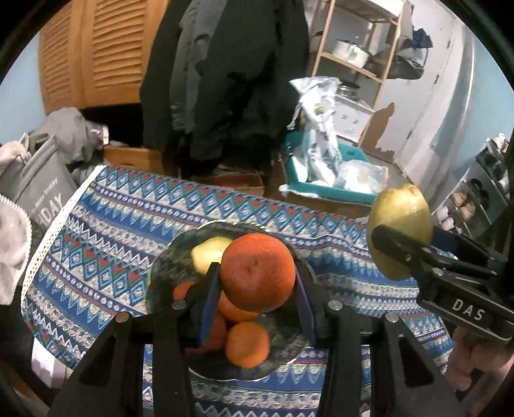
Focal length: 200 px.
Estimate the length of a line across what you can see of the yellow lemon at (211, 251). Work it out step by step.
Real size ≈ 6.8 cm
Edges: (193, 265), (229, 238)
Apparent size = √((229 − 193)² + (265 − 238)²) = 45 px
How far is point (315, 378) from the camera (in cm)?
20.6
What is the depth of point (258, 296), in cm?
9.4
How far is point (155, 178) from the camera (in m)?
0.38
